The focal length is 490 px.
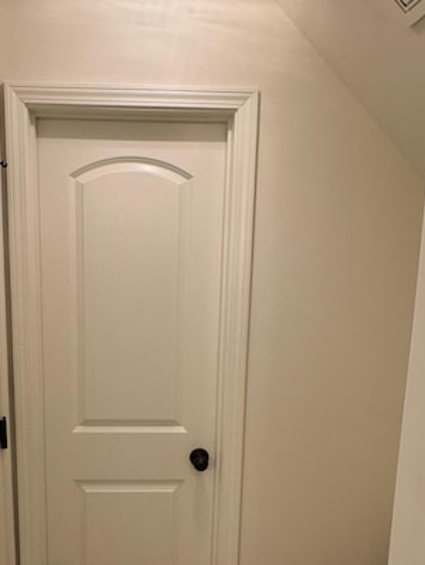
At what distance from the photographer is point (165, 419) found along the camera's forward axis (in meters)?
1.63

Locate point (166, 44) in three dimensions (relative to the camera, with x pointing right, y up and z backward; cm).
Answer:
(-14, 68, -148)

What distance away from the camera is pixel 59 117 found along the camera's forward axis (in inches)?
59.2

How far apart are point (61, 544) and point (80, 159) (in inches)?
51.0

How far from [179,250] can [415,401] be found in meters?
1.01

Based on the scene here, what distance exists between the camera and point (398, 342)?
165 centimetres

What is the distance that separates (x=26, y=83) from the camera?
4.65 feet

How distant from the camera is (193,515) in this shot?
5.43ft

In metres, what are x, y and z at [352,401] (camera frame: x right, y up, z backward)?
(0.44, -0.39, -1.64)

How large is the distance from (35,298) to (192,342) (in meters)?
0.52

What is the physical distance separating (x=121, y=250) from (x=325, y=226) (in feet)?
2.08

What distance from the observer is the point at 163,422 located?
5.34 feet

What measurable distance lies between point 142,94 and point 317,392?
106cm

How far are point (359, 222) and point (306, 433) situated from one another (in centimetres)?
69

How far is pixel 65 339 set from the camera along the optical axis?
5.05 ft

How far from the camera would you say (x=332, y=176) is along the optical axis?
62.3 inches

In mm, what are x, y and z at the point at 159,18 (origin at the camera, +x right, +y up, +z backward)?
(-163, 746, -1470)

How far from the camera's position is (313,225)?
1.58 metres
